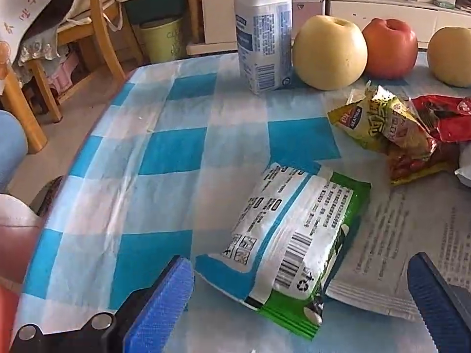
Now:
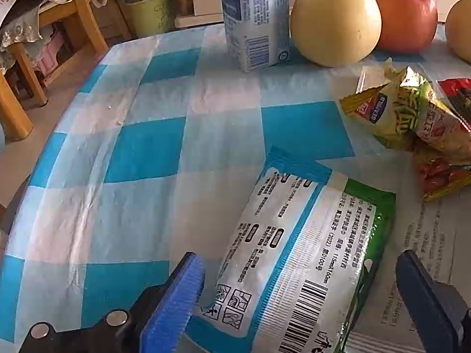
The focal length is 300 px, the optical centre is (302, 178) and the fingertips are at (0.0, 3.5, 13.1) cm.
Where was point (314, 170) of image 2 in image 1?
[306, 165]
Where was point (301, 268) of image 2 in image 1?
[293, 224]
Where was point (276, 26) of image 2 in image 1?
[280, 56]
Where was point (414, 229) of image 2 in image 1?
[383, 207]
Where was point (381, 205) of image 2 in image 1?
[358, 190]
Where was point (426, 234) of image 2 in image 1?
[393, 210]
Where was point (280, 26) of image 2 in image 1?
[284, 56]
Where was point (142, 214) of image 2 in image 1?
[171, 196]
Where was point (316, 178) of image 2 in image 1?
[307, 170]
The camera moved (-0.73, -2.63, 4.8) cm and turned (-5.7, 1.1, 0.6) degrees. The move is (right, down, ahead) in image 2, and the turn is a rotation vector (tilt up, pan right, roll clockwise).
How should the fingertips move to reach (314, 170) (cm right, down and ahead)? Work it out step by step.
Match in image 1: (306, 165)
Lens distortion: small
With the camera's turn undone = (306, 165) rotated by (5.7, -1.1, -0.6) degrees = (300, 135)
Parallax in y = 135 - 170 = -35 px
Pixels from centre = 135 - 178 = -43 px
Depth = (focal length * move down - pixels from centre * move ahead) / parallax = (300 * (-2.63) - (-43) * 4.8) / (-35) = (-789 - (-206.4)) / (-35) = -582.6 / (-35) = 16.6 cm
Right of the camera = (x - centre x) * depth / focal length = (314 - 302) * 16.6 / 300 = 0.7 cm
Down from the camera = (y - centre y) * depth / focal length = (170 - 178) * 16.6 / 300 = -0.4 cm
From the fingertips = (right, down, depth) - fingertips = (0.7, -0.4, 16.6) - (0.0, 3.5, 13.1) = (0.7, -3.9, 3.5) cm
Is that point where the fingertips would close? no
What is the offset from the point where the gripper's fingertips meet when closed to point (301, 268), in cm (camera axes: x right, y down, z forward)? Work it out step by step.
Match in image 1: (293, 224)
Lens distortion: small
With the camera's turn undone = (293, 224) rotated by (5.7, -1.1, -0.6) degrees = (288, 194)
Parallax in y = 194 - 268 = -74 px
Pixels from centre = 194 - 178 = 16 px
Depth = (focal length * move down - pixels from centre * move ahead) / parallax = (300 * (-2.63) - 16 * 4.8) / (-74) = (-789 - 76.8) / (-74) = -865.8 / (-74) = 11.7 cm
Right of the camera = (x - centre x) * depth / focal length = (301 - 302) * 11.7 / 300 = 0.0 cm
Down from the camera = (y - centre y) * depth / focal length = (268 - 178) * 11.7 / 300 = 3.5 cm
From the fingertips = (right, down, depth) - fingertips = (0.0, 3.5, 11.7) - (0.0, 3.5, 13.1) = (0.0, 0.0, -1.4) cm
Is that point where the fingertips would close? yes
